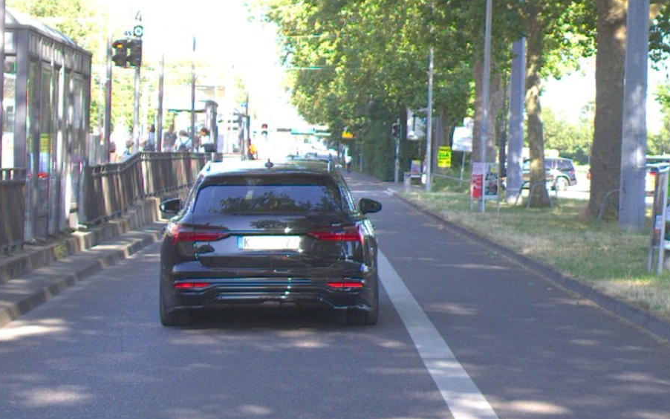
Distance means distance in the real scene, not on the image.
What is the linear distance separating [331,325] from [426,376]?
187 inches

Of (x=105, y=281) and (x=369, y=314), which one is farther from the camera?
(x=105, y=281)

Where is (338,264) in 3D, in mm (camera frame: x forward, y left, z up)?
(20681, -26, -446)

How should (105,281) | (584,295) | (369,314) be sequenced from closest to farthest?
1. (369,314)
2. (584,295)
3. (105,281)

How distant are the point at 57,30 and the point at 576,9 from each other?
39028mm

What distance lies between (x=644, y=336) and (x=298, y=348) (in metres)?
3.04

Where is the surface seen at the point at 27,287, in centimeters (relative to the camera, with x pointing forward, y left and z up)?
(2492, 301, -75)

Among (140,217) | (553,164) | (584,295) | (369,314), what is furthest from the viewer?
(553,164)

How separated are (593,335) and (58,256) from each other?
32.9 ft

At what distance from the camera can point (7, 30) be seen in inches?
1151

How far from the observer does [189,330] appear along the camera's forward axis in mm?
21343

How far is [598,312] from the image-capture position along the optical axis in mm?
23643

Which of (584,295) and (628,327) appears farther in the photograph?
(584,295)

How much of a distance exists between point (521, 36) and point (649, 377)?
56071mm

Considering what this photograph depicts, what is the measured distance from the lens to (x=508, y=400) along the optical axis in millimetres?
15435

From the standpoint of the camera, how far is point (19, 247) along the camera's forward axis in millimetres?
27217

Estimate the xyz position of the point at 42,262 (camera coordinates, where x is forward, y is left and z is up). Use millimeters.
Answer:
(27610, 3171, -571)

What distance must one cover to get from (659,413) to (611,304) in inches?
402

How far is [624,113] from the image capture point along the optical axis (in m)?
52.0

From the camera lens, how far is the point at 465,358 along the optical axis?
60.5 ft

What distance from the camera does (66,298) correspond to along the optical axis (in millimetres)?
25676

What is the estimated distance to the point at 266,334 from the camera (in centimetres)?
2066
